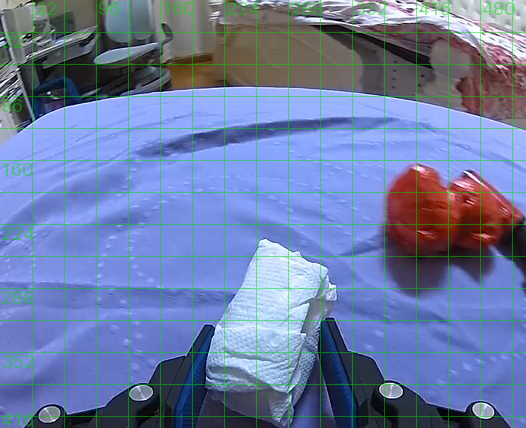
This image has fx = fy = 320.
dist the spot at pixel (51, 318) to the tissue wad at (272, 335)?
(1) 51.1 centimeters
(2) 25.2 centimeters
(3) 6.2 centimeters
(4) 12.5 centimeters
4
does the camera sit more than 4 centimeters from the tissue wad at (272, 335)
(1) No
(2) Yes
2
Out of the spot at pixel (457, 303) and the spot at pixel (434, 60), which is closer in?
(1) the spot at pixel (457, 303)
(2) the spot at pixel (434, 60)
1
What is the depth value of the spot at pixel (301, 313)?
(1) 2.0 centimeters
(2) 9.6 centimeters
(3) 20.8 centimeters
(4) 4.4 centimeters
2
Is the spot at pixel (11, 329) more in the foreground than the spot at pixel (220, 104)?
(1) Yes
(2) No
1
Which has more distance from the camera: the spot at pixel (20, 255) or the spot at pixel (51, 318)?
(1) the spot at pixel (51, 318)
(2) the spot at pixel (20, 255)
2
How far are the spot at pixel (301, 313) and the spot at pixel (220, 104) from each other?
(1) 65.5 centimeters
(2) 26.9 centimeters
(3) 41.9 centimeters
2
